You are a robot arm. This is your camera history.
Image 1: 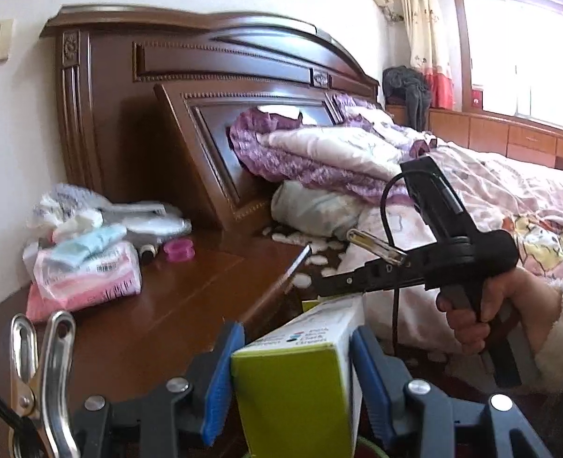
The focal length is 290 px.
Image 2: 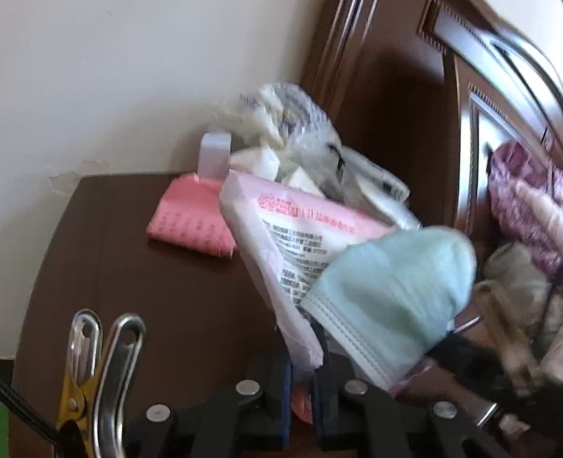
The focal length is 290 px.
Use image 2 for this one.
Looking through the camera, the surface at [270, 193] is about 13.0 centimetres away.
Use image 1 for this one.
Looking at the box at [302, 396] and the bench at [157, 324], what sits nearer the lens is the box.
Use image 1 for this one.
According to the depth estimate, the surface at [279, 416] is 8.8 centimetres from the camera.
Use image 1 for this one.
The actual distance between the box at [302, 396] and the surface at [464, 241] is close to 15.3 centimetres.
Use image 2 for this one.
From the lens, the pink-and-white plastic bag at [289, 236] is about 12.8 centimetres away.
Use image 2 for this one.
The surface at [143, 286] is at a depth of 18.3 centimetres.
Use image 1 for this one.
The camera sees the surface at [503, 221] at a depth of 44.4 centimetres.
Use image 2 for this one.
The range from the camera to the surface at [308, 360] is 8.9 centimetres.
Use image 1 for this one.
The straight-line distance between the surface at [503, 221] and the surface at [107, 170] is 77.0 centimetres.
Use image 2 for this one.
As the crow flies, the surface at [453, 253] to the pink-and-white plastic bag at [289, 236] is 9.5 centimetres.
